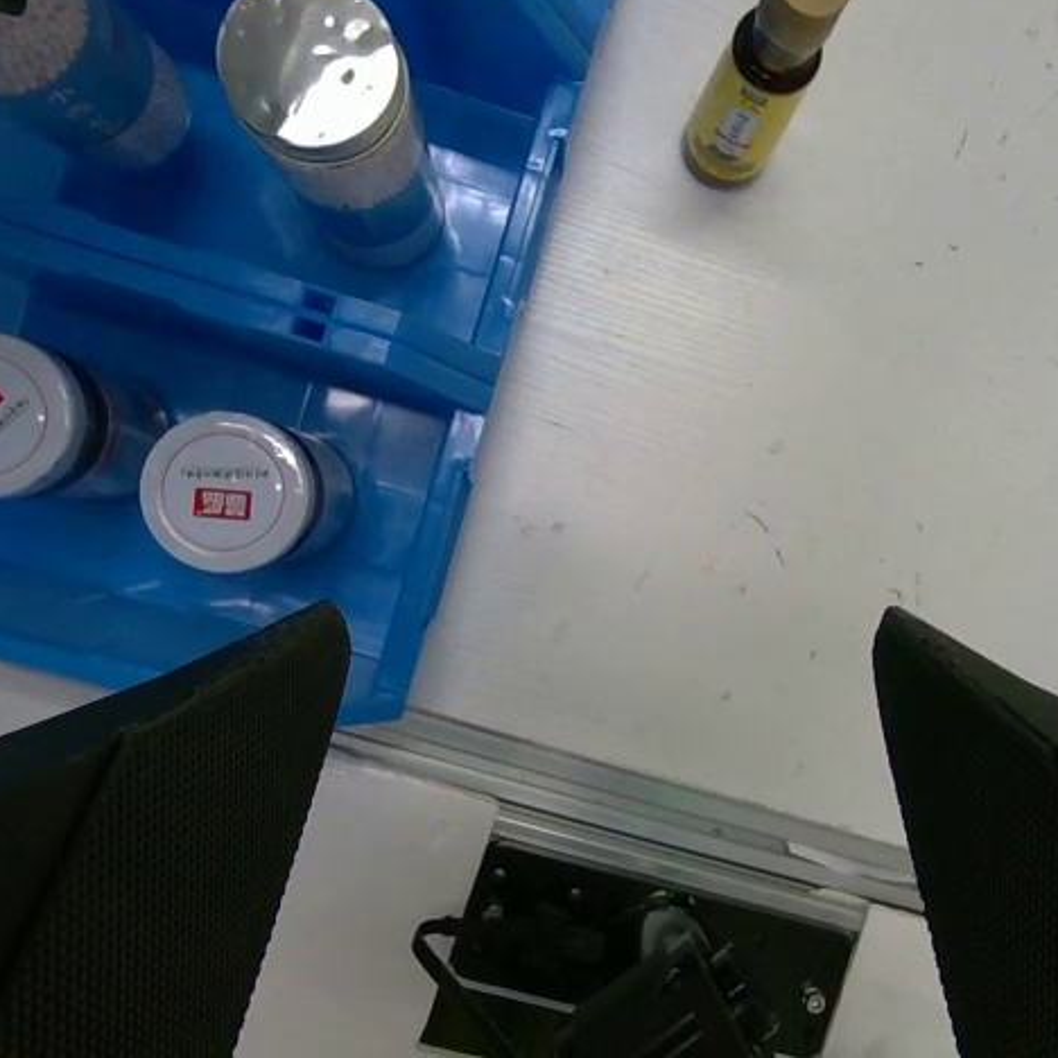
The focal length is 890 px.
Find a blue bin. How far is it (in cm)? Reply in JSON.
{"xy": [184, 279], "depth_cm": 31.5}
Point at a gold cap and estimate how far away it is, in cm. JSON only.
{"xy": [787, 12], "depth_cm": 30.6}
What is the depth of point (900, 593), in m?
0.468
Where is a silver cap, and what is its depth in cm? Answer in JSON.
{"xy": [310, 62], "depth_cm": 27.9}
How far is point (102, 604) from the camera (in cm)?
38.7
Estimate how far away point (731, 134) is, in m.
0.392
